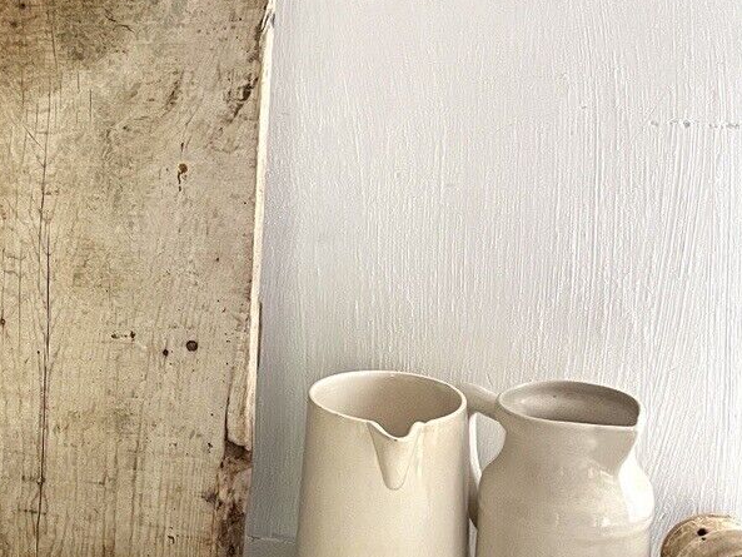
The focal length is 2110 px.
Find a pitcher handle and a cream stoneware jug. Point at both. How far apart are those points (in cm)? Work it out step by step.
Pitcher handle: at (476, 411), depth ~ 100.3 cm
Cream stoneware jug: at (562, 525), depth ~ 96.0 cm
Offset in the image plane ~ 5.8 cm
Depth offset = 100.3 - 96.0 = 4.3 cm
Distance = sqrt(offset in the image plane**2 + depth offset**2) = sqrt(5.8**2 + 4.3**2) = 7.2 cm
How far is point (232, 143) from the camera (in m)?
1.004
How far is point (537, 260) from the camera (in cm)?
103.7
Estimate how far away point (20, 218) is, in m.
1.051
